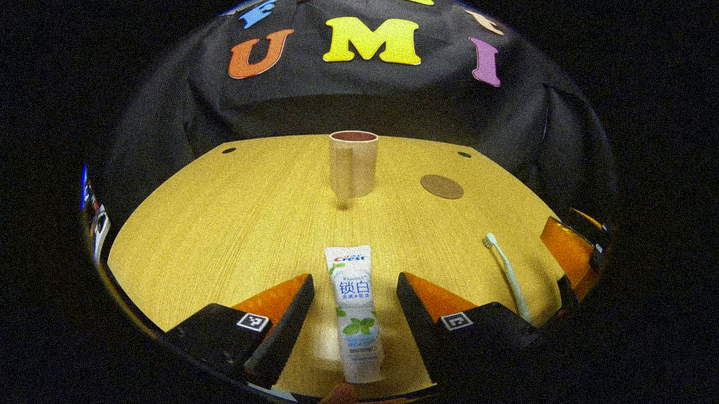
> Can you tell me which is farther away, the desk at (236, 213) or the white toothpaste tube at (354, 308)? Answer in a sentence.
The desk is further.
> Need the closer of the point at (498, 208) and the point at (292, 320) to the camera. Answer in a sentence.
It's the point at (292, 320).
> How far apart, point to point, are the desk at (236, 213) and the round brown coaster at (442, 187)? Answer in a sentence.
They're about 354 millimetres apart.
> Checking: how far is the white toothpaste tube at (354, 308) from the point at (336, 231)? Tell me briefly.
Around 111 millimetres, point to point.
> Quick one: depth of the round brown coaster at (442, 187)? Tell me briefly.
Roughly 310 millimetres.
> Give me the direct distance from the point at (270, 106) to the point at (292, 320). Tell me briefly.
approx 699 millimetres
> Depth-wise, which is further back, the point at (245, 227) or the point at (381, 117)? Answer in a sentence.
The more distant is the point at (381, 117).
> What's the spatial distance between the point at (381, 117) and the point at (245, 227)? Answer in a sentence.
They're about 561 millimetres apart.
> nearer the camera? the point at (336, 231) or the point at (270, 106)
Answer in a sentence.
The point at (336, 231) is closer to the camera.
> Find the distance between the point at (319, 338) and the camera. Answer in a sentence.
I'd estimate 107 millimetres.
